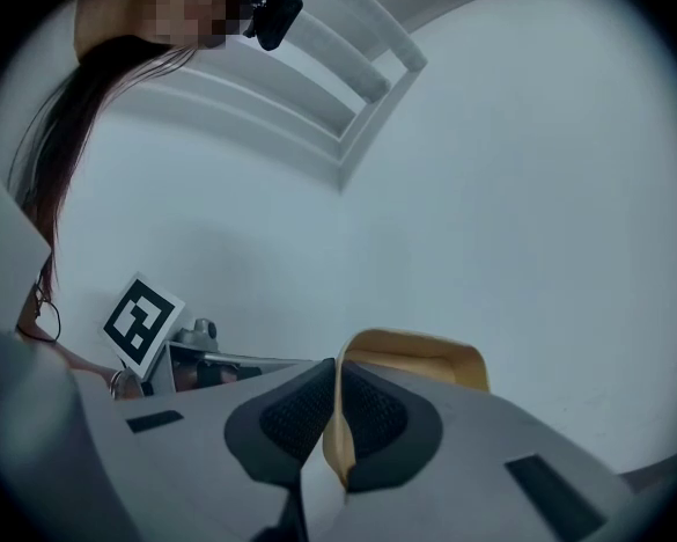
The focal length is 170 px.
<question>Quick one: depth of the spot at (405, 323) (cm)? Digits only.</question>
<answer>41.0</answer>
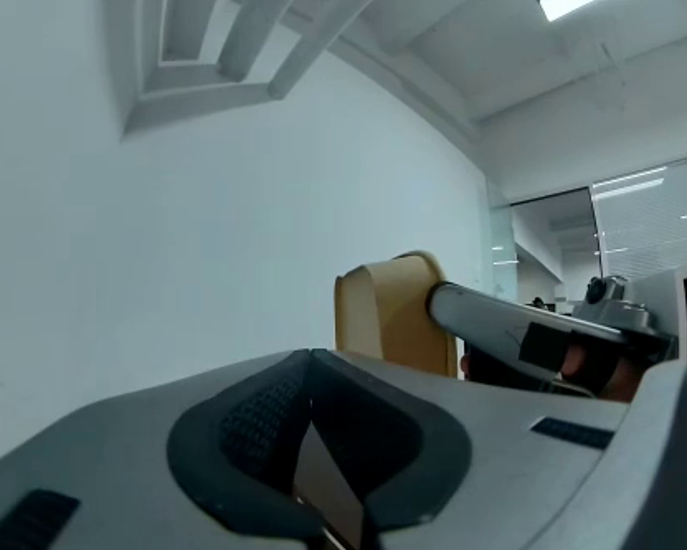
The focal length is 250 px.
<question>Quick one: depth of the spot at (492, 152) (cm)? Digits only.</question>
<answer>294.6</answer>
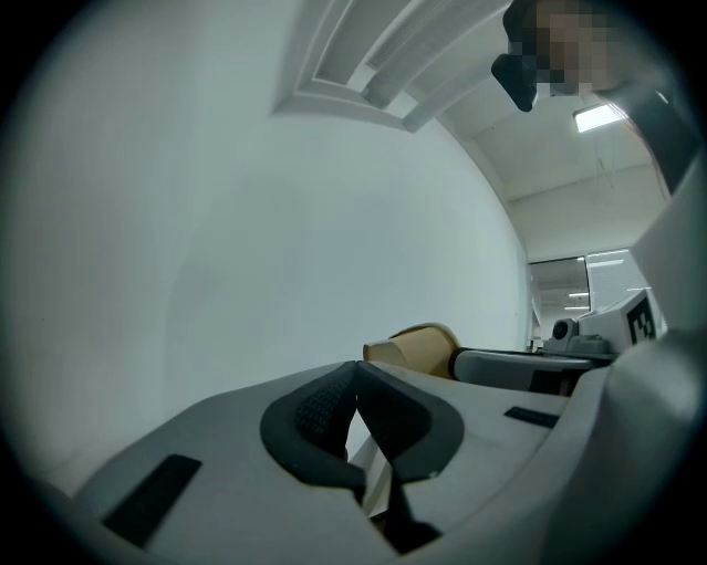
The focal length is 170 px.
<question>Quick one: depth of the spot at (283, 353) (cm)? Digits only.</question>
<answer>35.8</answer>
